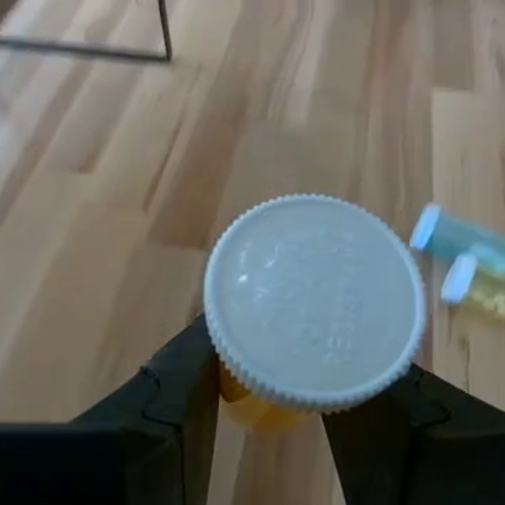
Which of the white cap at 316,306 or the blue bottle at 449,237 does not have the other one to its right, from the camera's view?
The blue bottle

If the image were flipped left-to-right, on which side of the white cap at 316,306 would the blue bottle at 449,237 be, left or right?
Left

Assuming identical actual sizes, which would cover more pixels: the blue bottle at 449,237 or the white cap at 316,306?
The white cap

